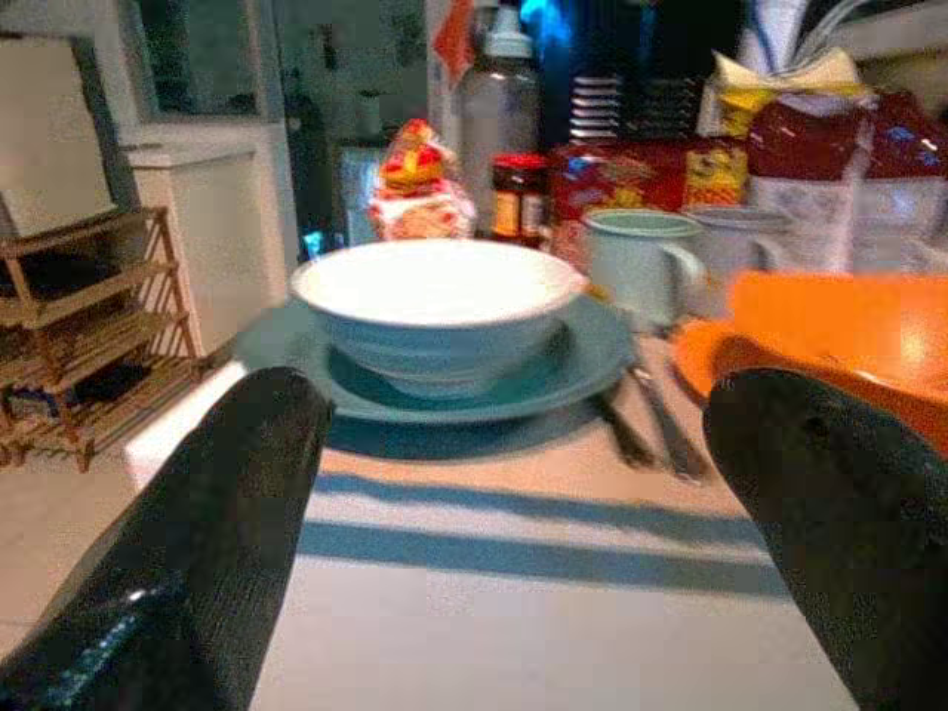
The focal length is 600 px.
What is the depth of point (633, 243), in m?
0.397
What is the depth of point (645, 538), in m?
0.241
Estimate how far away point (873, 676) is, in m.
0.068
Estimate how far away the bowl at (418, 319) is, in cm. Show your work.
Real size ≈ 11.8 cm
Edges: (319, 319), (557, 319)
Size in the image = 557 - 319 = 238 px
Depth = focal length * real size / size in the image = 600 * 11.8 / 238 = 29.7 cm
